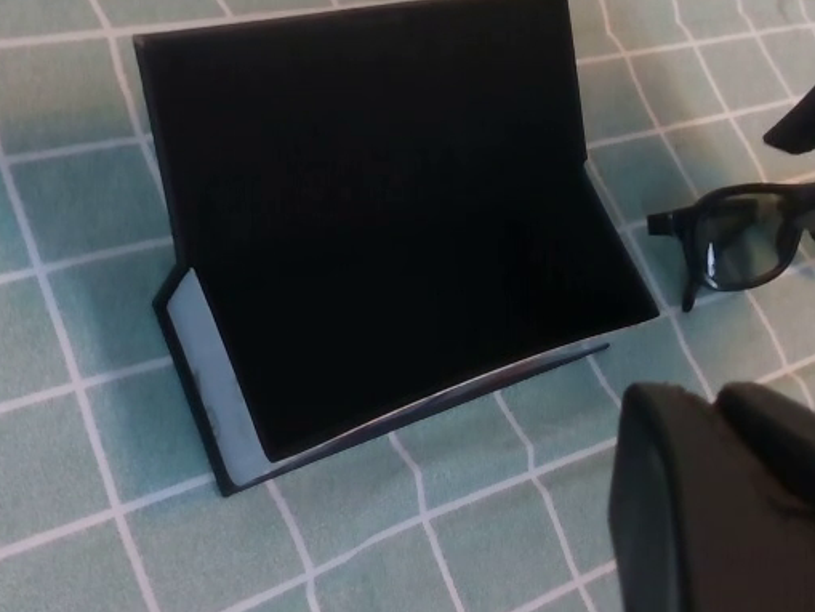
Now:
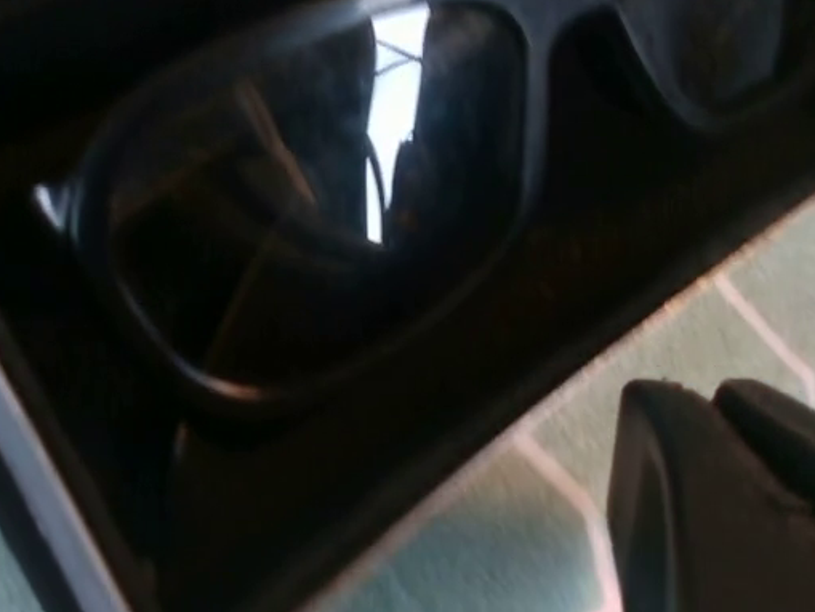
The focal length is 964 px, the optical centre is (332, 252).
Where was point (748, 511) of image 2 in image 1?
on the gripper
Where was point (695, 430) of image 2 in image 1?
on the gripper
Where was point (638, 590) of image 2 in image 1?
on the gripper
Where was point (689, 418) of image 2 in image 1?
on the gripper
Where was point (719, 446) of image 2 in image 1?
on the gripper
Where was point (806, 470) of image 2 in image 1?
on the gripper
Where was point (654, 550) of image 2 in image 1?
on the gripper
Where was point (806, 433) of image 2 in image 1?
on the gripper
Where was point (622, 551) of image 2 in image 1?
on the gripper
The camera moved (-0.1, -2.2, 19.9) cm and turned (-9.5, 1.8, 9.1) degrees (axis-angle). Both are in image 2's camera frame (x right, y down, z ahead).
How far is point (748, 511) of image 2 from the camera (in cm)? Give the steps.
Match in image 1: it moves with the camera, so can't triangulate
Estimated depth ≈ 8.2 cm
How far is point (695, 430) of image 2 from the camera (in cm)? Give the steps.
Match in image 1: it moves with the camera, so can't triangulate
Estimated depth ≈ 9.7 cm
